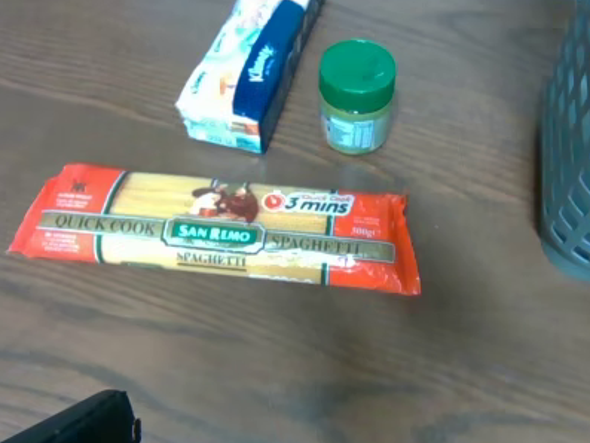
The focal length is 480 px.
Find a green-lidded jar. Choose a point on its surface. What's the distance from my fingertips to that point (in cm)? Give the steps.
Where the fingertips would meet: pixel (362, 419), depth ≈ 9.5 cm
Green-lidded jar: pixel (357, 64), depth ≈ 40.4 cm
Forward = object depth - fingertip depth = 40.4 - 9.5 = 30.9 cm
Right of the fingertips ≈ -0.7 cm
Down from the fingertips ≈ -18.8 cm
Total distance = sqrt(forward^2 + right^2 + down^2) = sqrt(30.9^2 + (-0.7)^2 + (-18.8)^2) = 36.2 cm
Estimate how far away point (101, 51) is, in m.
0.512
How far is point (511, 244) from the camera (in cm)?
43.1
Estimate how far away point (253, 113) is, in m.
0.417
